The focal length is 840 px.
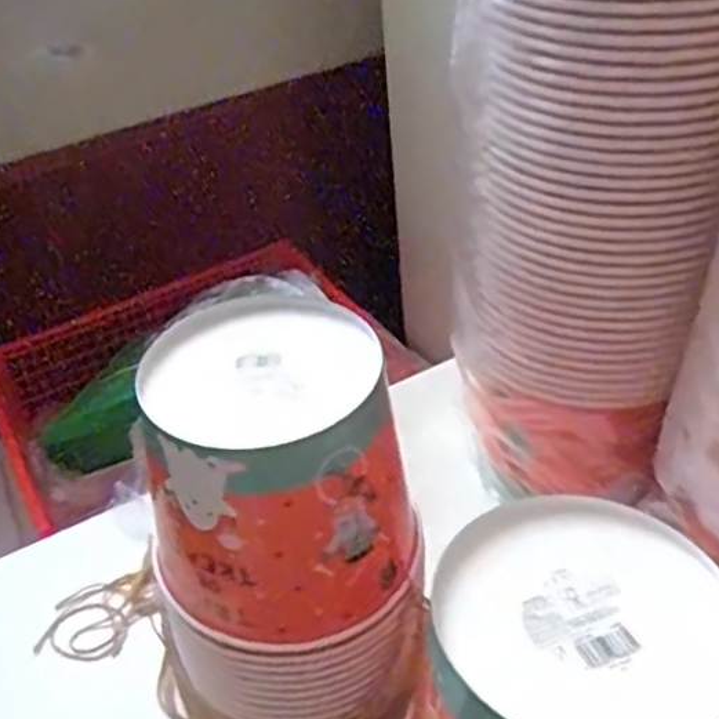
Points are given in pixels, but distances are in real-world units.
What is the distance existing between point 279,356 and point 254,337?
0.02 meters

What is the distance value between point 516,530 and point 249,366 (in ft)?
0.54

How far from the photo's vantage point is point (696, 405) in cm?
46.1

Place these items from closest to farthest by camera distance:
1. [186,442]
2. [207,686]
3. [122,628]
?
[186,442], [207,686], [122,628]

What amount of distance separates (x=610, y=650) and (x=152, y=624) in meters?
0.34

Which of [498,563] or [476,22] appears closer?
[498,563]

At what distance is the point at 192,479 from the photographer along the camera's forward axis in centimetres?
41.2

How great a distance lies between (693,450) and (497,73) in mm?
242

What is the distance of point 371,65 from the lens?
1076 millimetres

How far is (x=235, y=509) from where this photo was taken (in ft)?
1.36

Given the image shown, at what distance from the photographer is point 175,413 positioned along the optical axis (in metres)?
0.42

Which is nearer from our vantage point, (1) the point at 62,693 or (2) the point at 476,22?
(2) the point at 476,22

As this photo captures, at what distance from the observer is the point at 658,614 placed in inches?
15.16

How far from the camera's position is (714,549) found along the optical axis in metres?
0.47

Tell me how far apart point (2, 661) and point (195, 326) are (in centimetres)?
28.3

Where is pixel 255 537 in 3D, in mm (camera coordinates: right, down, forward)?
(-52, 88, 420)

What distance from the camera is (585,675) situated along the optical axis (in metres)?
0.36

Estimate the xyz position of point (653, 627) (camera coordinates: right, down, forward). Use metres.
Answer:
(0.127, 0.115, 0.380)

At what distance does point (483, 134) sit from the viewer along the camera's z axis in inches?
21.02

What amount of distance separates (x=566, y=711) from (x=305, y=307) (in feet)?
0.80

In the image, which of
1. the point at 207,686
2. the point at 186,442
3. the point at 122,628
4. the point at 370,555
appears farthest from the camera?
the point at 122,628

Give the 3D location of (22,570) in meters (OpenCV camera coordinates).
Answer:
(-0.253, 0.158, 0.626)

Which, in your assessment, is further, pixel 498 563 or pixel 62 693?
pixel 62 693
